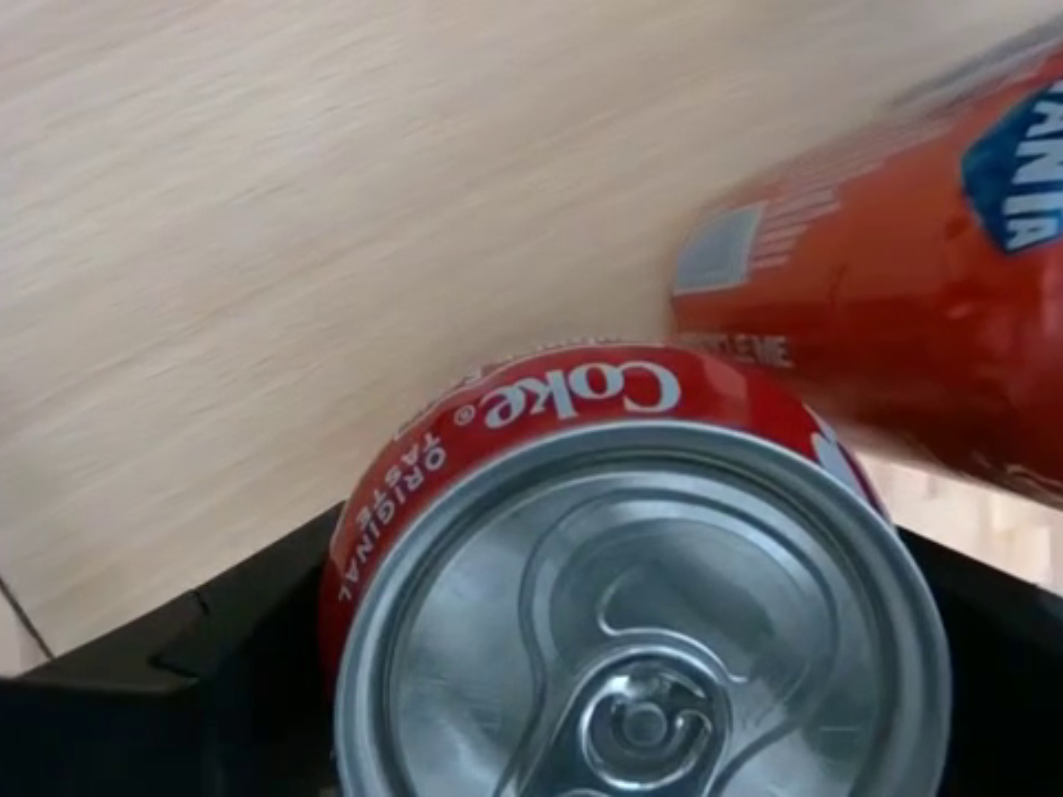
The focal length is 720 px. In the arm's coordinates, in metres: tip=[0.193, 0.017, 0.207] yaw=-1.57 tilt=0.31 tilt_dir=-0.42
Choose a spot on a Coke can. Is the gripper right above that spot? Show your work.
Coke can: pixel (636, 598)
Going straight down, the gripper lands at: (599, 525)
Offset right in the picture ≈ -0.006 m (as if seen from straight overhead; perspective puts the point's pixel right of the landing spot)
Offset up in the picture ≈ 0.002 m
Picture right, in the arm's axes = (cos(yaw), sin(yaw)) = (cos(-1.57), sin(-1.57)) = (0.001, -1.000)
Picture up, in the arm's axes = (-sin(yaw), cos(yaw)) = (1.000, 0.001)
Move = offset right * picture right + offset up * picture up = -0.006 * (0.001, -1.000) + 0.002 * (1.000, 0.001) = (0.002, 0.006) m
Goal = tip + move = (0.193, 0.017) + (0.002, 0.006) = (0.195, 0.023) m
Distance to move = sqrt(0.002^2 + 0.006^2) = 0.006 m
Lined up (within 0.02 m)? 0.006 < 0.02, so yes
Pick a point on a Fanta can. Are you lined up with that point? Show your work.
Fanta can: pixel (999, 264)
Going straight down, the gripper lands at: (599, 525)
Offset right in the picture ≈ 0.036 m
Offset up in the picture ≈ 0.036 m
Picture right, in the arm's axes = (cos(yaw), sin(yaw)) = (cos(-1.57), sin(-1.57)) = (0.001, -1.000)
Picture up, in the arm's axes = (-sin(yaw), cos(yaw)) = (1.000, 0.001)
Move = offset right * picture right + offset up * picture up = 0.036 * (0.001, -1.000) + 0.036 * (1.000, 0.001) = (0.036, -0.036) m
Goal = tip + move = (0.193, 0.017) + (0.036, -0.036) = (0.229, -0.019) m
Distance to move = sqrt(0.036^2 + (-0.036)^2) = 0.051 m
Lined up (within 0.02 m)? 0.051 >= 0.02, so no
